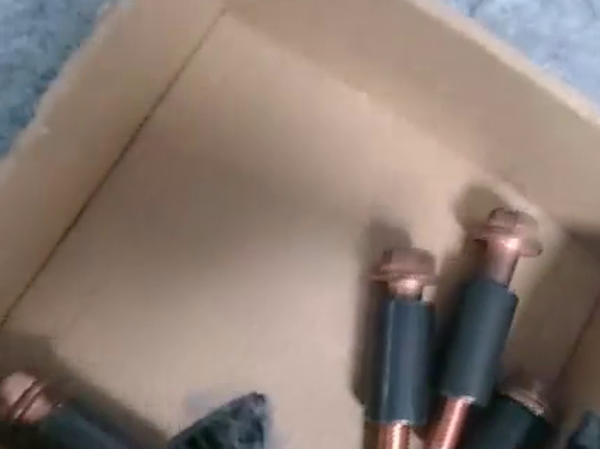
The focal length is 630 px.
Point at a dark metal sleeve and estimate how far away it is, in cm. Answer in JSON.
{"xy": [488, 305], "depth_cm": 18.7}
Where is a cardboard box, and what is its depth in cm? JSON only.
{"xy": [266, 118], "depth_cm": 20.3}
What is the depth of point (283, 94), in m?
0.205
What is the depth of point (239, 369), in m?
0.191
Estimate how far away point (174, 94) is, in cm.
19.8
